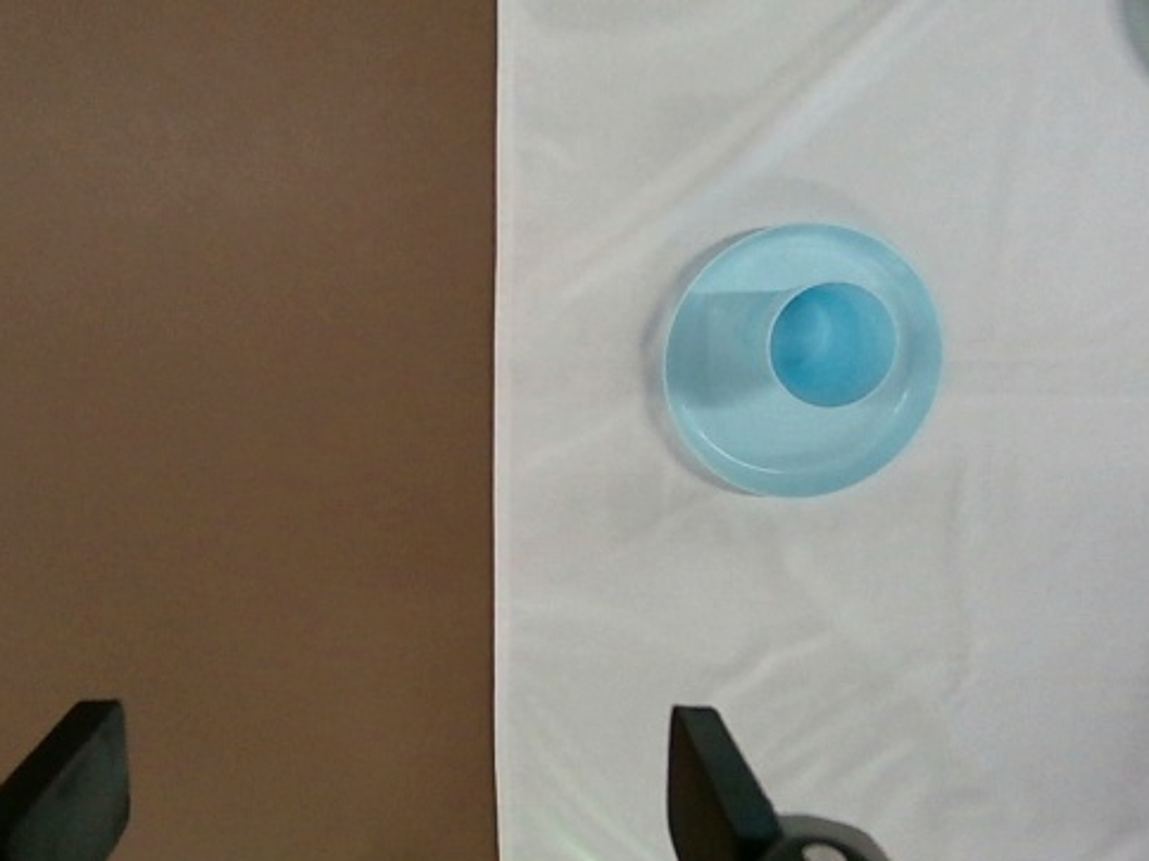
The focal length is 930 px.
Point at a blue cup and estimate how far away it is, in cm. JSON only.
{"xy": [829, 346], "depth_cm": 60.6}
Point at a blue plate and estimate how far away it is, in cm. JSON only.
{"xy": [726, 426], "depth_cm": 62.9}
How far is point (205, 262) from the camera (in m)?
0.624
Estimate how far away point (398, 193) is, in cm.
61.2
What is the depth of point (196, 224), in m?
0.619
